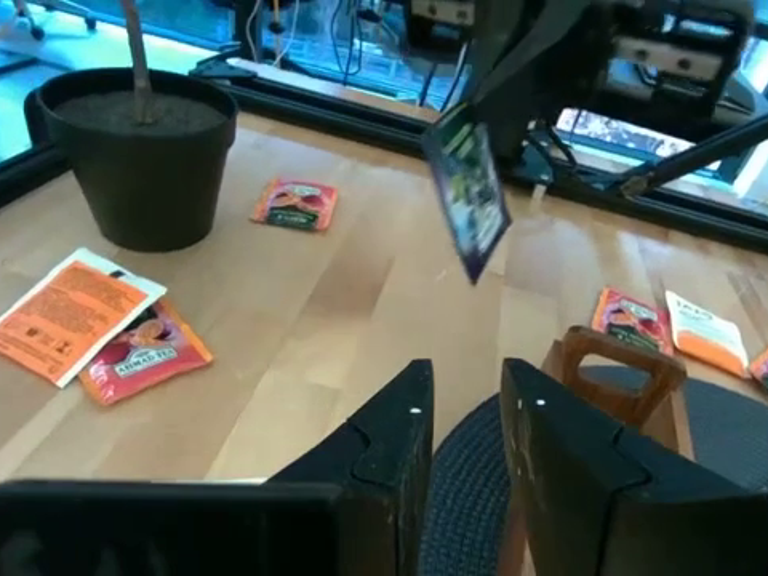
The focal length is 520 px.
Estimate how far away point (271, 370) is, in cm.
31.6
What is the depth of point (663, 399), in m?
0.30
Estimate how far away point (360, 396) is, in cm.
31.5
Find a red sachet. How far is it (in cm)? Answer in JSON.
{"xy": [157, 349], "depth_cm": 30.3}
